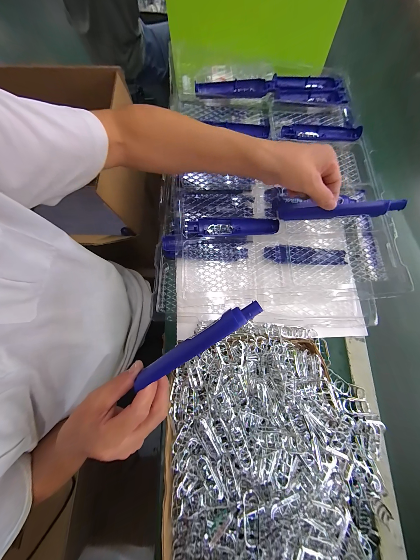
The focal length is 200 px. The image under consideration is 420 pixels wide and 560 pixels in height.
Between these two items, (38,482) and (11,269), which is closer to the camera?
(11,269)

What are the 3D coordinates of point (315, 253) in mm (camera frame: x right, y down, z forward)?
(212, -53, 393)

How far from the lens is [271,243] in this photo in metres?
0.40

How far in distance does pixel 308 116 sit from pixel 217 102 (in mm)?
217

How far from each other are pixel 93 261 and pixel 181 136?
25.7 cm

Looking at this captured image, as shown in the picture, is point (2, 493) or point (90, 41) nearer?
point (2, 493)

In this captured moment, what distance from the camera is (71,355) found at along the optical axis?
325mm

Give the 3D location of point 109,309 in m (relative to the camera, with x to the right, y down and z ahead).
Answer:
(-0.203, 0.060, 0.393)

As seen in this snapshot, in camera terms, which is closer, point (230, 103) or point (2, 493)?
point (2, 493)

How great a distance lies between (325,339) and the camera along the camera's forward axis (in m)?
0.38

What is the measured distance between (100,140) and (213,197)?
20.9cm

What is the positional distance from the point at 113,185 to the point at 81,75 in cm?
28.1

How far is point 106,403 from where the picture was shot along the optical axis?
0.726 ft

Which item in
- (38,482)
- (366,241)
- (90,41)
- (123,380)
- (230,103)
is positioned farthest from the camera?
(90,41)

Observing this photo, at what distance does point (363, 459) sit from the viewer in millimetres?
317

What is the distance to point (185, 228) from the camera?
15.48 inches

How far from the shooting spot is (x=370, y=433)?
32.6cm

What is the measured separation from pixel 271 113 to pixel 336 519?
2.357ft

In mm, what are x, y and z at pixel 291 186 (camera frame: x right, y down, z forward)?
(123, -141, 294)

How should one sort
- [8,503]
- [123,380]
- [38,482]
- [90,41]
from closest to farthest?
[123,380] → [8,503] → [38,482] → [90,41]

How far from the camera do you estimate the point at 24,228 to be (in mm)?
229

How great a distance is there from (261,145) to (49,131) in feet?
0.83

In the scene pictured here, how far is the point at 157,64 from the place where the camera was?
0.95 meters
